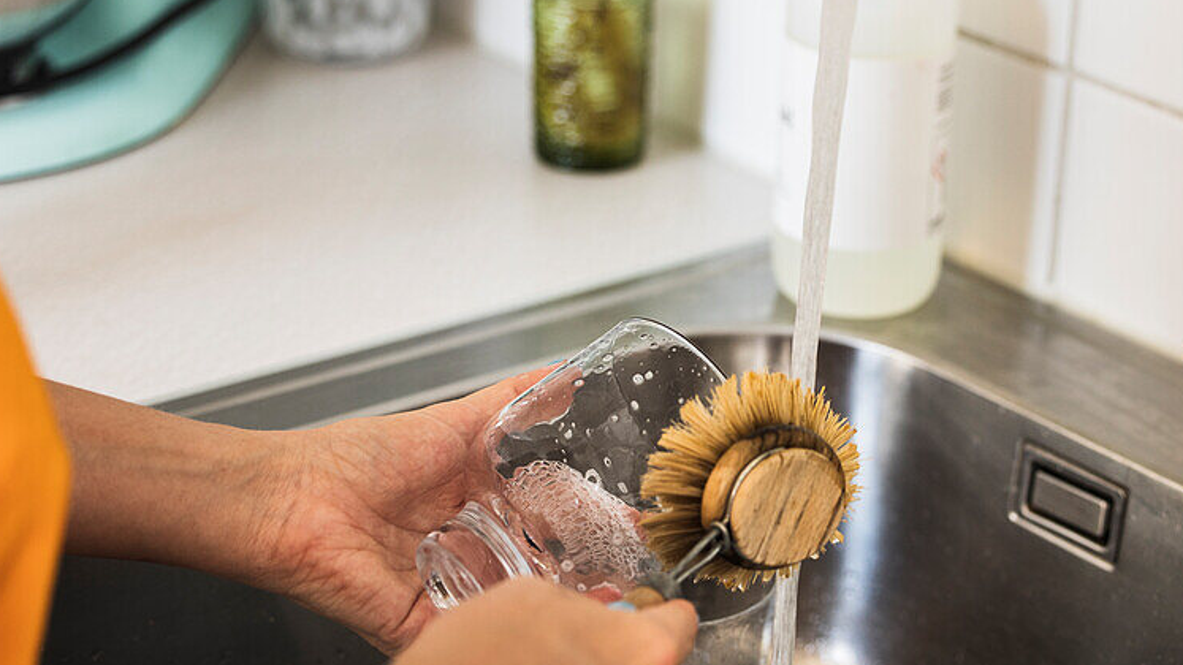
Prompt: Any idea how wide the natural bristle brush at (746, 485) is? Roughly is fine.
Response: It's about 0.06m across.

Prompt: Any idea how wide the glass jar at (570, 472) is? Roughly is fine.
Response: It's about 0.07m across.

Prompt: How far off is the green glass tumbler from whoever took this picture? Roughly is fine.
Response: Roughly 1.25m.

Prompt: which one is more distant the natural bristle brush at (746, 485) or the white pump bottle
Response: Probably the white pump bottle.

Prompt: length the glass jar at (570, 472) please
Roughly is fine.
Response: About 0.11m.

